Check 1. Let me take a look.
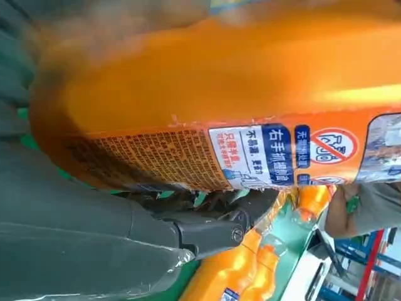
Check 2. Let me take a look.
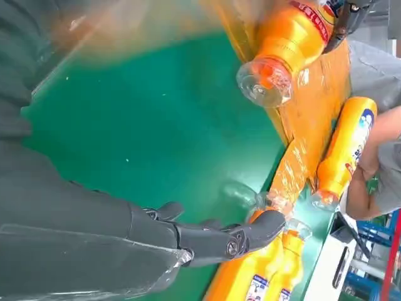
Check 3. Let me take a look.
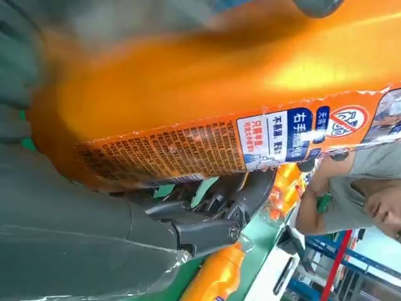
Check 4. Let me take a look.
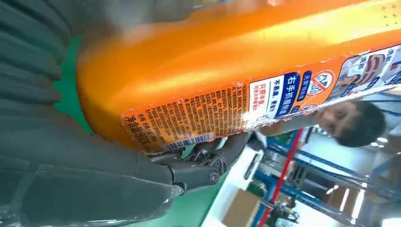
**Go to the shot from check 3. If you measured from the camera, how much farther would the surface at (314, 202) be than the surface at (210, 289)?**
52.1 cm.

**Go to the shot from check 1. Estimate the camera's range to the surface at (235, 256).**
Its depth is about 38.2 cm.

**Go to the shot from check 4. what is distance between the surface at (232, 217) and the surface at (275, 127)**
Looks like 55.5 cm.

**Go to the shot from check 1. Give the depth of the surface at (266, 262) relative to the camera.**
Maybe 46.3 cm.

